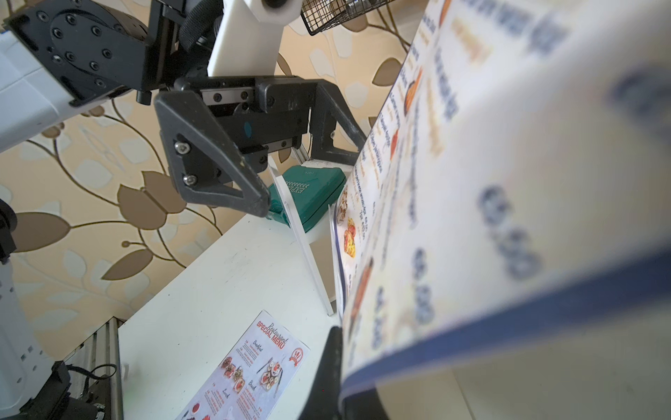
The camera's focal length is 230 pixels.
How far must the arm move sideways so the gripper is aligned with the Special Menu?
=> left: 15 cm
How much distance separates the camera from the Special Menu?
=> 38 cm
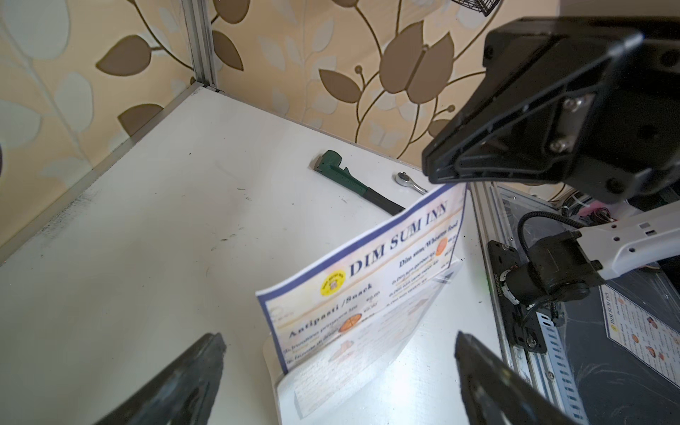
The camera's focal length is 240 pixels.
How far must the arm move sideways so the gripper is aligned with the navy-bordered Dim Sum Inn menu seen at (367, 280)?
=> right: 2 cm
How much distance separates the camera from the navy-bordered Dim Sum Inn menu seen at (367, 280)?
=> 14 cm
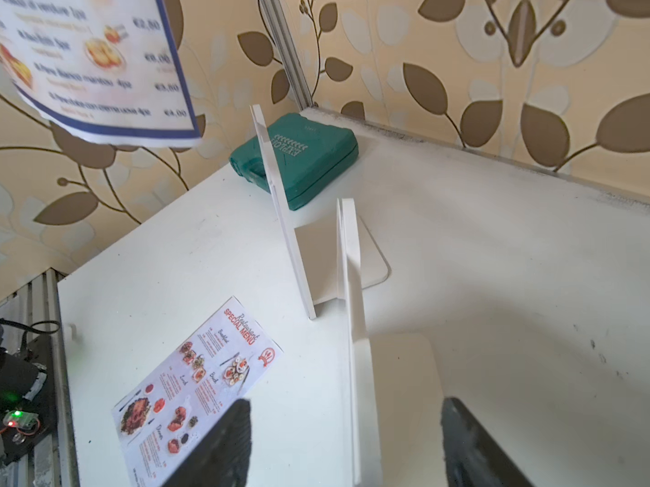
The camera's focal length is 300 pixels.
How far must the arm move sideways so the gripper is aligned with the Special Menu seen at (197, 391)?
=> left: 19 cm
How much distance separates the camera from the Special Menu seen at (197, 391)?
=> 39 cm
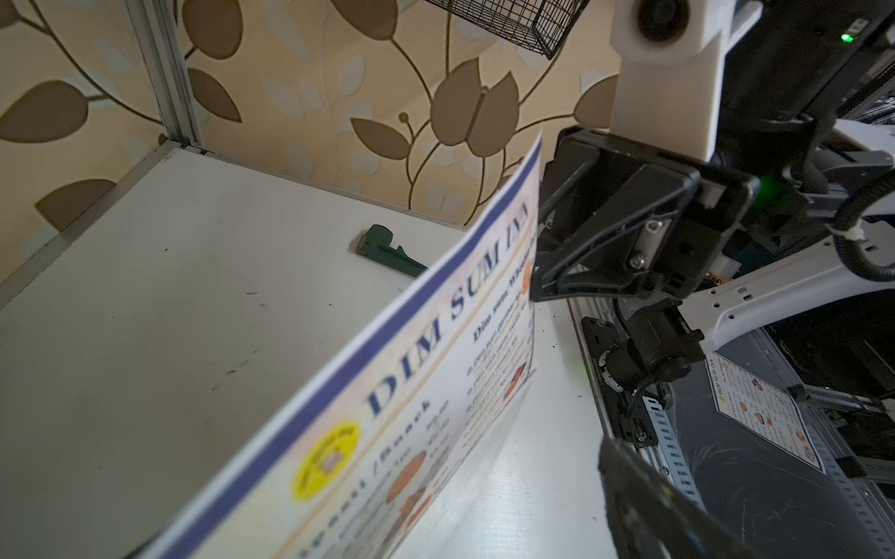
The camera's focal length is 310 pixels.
How far must the arm move sideways so the gripper is aligned with the green wrench seen at (383, 247)?
=> left: 10 cm
How much distance separates the camera from the green wrench seen at (383, 247)?
=> 49 cm
